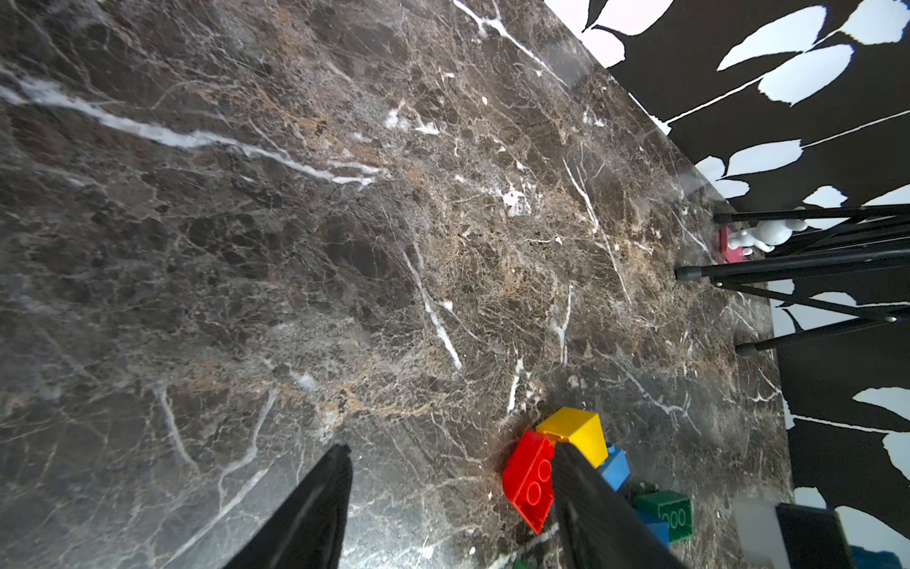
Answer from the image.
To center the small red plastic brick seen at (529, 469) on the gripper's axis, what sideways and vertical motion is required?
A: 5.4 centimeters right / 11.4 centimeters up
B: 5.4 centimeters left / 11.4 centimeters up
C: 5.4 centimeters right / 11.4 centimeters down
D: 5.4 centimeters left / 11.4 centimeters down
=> C
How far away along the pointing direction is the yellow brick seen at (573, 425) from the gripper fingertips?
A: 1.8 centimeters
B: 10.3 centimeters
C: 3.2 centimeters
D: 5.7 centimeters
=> B
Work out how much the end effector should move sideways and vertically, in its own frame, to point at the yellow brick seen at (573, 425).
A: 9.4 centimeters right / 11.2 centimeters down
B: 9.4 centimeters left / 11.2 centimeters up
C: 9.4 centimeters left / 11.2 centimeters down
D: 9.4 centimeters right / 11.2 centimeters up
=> A
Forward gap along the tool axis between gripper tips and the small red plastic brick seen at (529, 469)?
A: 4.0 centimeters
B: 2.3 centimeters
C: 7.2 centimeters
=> C
